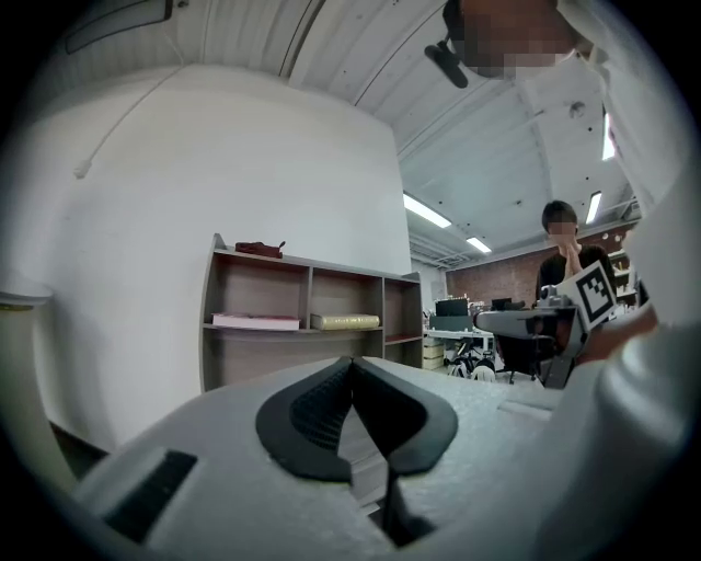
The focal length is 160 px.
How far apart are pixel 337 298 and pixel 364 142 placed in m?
1.215

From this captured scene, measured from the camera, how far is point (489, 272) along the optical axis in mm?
3976

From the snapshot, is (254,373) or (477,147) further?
(477,147)

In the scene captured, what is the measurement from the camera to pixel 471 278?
14.282 feet

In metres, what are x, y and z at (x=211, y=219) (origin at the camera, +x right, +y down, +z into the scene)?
(-0.562, -0.243, 0.533)

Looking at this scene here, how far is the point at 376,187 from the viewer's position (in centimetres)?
102.4

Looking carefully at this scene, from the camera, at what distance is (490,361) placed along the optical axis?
1562mm

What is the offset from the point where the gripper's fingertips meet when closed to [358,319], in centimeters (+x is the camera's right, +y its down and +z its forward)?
(2.1, 9.2, 48.1)

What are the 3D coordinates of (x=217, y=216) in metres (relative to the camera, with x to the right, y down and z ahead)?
(-0.546, -0.259, 0.546)

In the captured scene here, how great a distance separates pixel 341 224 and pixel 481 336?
2.437m

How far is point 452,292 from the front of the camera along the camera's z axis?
4735 millimetres

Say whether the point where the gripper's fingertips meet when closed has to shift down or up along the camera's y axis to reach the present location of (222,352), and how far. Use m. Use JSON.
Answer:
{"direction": "down", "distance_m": 0.215}

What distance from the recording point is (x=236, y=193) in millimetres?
598

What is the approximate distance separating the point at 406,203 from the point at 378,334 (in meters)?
1.688

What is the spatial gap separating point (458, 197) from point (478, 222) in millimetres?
1003

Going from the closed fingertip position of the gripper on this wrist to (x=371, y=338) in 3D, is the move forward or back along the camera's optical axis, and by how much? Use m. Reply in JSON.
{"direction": "forward", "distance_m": 0.592}

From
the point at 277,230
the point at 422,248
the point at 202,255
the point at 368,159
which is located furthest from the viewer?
the point at 422,248

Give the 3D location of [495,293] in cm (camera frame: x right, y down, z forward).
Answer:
(408.5, 38.5, 378.6)

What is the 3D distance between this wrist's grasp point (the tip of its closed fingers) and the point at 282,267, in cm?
53.4

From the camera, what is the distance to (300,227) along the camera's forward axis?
0.727 meters

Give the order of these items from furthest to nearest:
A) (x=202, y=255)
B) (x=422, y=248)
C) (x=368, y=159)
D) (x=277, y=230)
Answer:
(x=422, y=248), (x=368, y=159), (x=277, y=230), (x=202, y=255)

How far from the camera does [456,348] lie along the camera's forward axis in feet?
7.891

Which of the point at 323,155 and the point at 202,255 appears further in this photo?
the point at 323,155

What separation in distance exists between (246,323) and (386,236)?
85.9cm

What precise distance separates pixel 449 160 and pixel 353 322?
214.3 centimetres

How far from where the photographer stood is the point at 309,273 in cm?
57.9

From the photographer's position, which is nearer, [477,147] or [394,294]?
[394,294]
